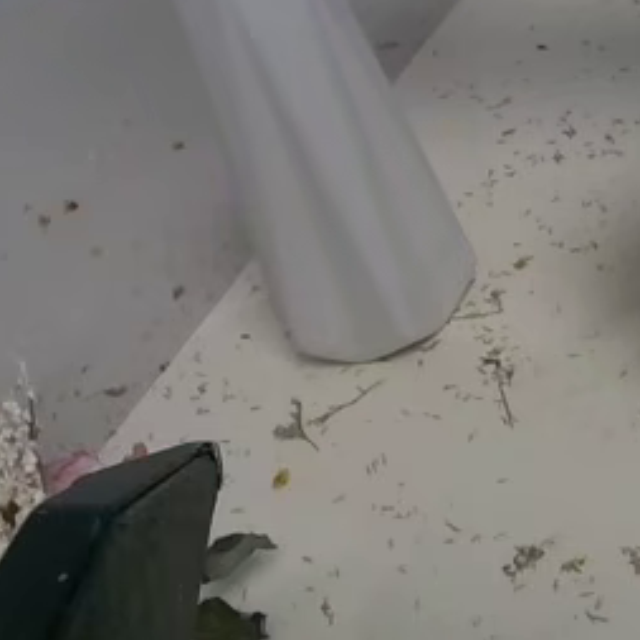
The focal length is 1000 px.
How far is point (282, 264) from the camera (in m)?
0.328
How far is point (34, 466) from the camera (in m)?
0.258
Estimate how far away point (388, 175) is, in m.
0.316
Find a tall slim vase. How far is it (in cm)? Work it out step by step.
Pixel: (360, 244)
Opposite edges: (232, 174), (393, 100)
Span in the image = sqrt((393 - 232)^2 + (174 - 100)^2) = 177 px
Physical span ≈ 5.5 cm
Distance = focal length * physical span / span in the image = 1000 * 5.5 / 177 = 31.1 cm
